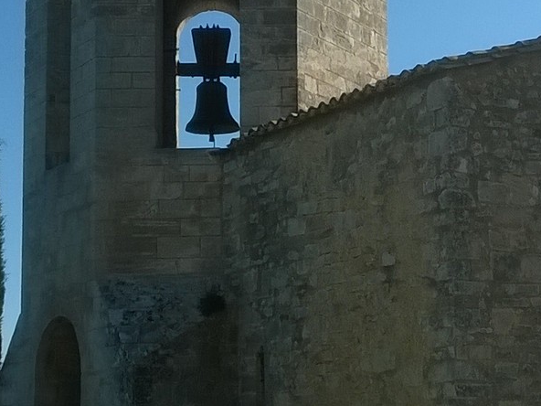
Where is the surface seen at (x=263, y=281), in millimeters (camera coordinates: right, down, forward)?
(-55, 693, 11045)

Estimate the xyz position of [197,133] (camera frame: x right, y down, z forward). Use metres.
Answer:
(-0.72, -0.71, 12.78)

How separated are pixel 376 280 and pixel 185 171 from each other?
9.72ft

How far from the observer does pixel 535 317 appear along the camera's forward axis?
8911 mm

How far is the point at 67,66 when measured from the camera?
13.0 m

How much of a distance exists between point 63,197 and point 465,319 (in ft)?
16.4

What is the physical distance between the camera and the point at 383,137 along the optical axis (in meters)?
9.67

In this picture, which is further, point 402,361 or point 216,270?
point 216,270

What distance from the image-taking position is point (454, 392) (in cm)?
861

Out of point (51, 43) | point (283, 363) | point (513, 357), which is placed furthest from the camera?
point (51, 43)

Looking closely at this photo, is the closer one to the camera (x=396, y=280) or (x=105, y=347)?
(x=396, y=280)

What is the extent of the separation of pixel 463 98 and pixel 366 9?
4.24 m

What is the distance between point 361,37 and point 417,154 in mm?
3918

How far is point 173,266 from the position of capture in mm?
11654

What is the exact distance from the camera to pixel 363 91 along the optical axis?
9.83 meters

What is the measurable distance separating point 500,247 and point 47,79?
5796mm

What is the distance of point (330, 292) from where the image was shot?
10.1m

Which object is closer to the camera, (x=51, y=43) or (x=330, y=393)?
(x=330, y=393)

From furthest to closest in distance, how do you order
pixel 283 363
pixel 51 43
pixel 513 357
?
pixel 51 43 > pixel 283 363 > pixel 513 357

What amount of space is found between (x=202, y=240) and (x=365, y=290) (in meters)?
2.47

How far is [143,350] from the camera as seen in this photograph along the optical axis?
11039 millimetres

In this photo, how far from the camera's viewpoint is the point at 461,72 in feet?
29.6

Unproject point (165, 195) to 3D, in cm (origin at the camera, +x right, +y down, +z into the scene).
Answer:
(-96, -7, 1180)
